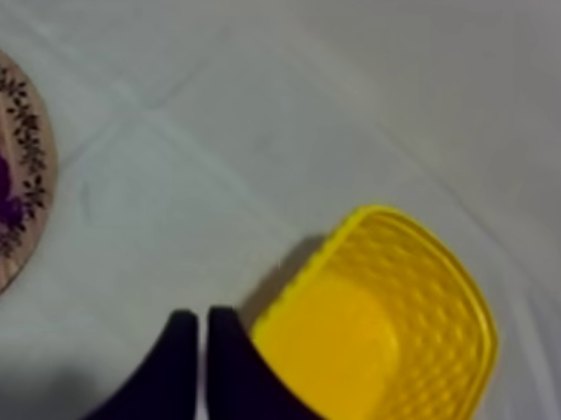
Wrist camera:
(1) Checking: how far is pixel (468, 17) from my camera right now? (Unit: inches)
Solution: 20.3
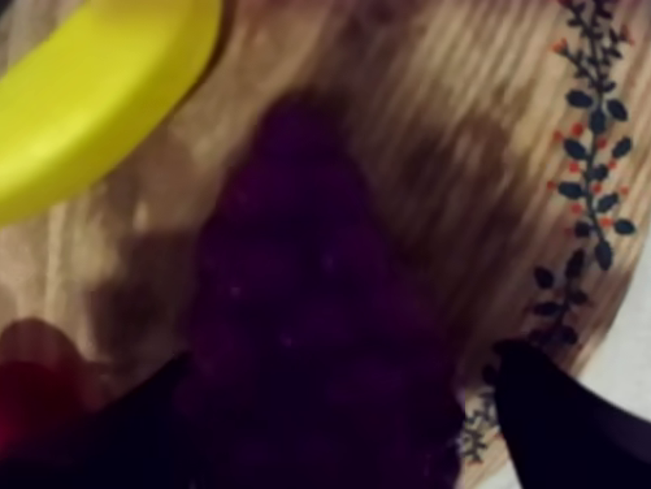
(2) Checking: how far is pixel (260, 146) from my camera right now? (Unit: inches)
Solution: 4.5
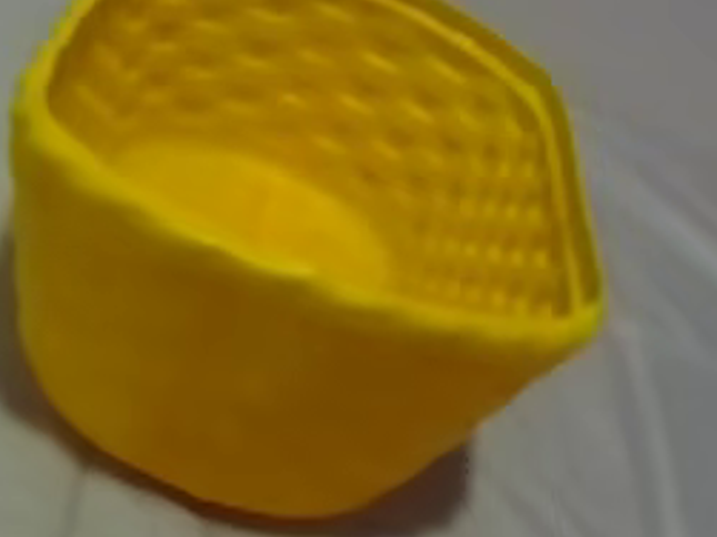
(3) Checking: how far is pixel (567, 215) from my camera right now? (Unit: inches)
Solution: 14.6
